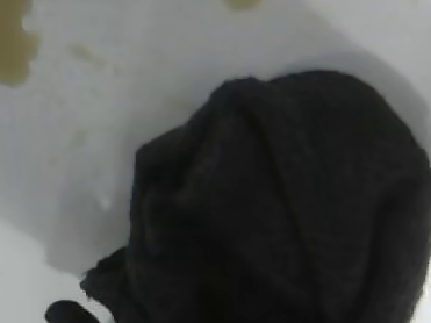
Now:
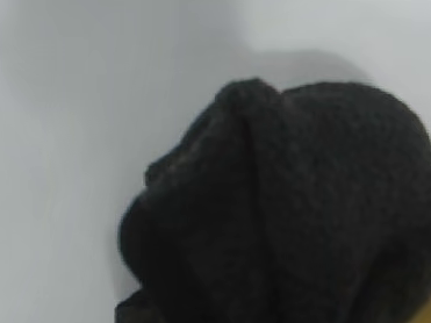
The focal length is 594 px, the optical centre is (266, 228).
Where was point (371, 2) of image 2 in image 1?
out of view
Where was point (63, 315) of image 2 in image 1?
out of view
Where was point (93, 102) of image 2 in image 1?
out of view
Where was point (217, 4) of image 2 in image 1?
out of view
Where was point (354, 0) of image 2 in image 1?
out of view
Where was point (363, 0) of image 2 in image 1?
out of view
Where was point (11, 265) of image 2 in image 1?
out of view
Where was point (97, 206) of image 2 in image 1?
out of view
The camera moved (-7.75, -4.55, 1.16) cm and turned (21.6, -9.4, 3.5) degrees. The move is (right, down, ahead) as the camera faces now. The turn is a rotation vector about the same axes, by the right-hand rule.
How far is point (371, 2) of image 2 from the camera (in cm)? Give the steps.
In image 1: out of view, so can't triangulate
Depth by eye ≈ 11.7 cm
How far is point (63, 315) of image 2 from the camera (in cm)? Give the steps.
In image 1: out of view, so can't triangulate
Depth by eye ≈ 14.4 cm
